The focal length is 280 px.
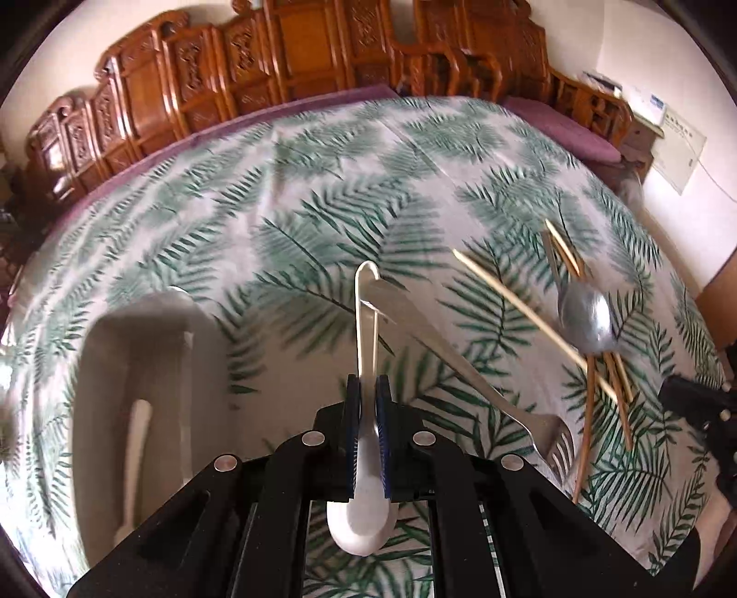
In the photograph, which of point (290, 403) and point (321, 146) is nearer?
point (290, 403)

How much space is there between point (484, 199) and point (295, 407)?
26.3 cm

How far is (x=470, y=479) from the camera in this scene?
63 millimetres

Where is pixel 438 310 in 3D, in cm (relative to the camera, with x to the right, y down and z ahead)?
(4.9, -0.2, 19.5)

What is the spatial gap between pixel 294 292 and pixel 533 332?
181 mm

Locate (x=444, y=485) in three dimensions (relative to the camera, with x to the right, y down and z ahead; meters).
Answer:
(0.020, 0.045, 0.062)

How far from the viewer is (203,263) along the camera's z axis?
0.24 metres

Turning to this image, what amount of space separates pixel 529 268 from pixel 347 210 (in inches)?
6.89

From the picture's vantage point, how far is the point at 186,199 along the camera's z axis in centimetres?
30.7

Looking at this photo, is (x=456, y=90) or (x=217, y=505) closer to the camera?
(x=217, y=505)

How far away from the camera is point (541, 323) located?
0.597ft

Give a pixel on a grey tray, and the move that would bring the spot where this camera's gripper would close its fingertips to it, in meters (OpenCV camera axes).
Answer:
(152,367), offset (-0.171, 0.009, 0.043)

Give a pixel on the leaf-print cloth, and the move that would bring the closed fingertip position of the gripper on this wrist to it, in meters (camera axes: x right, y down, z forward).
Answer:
(322, 221), offset (-0.042, -0.120, 0.121)

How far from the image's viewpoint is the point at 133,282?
0.766 ft

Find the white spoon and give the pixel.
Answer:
[365,367]

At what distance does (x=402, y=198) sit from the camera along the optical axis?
0.27 meters

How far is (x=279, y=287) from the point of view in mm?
214

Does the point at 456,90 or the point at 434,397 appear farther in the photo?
the point at 456,90

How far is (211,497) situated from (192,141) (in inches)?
45.67

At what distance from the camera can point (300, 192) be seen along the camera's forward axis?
28.2 cm
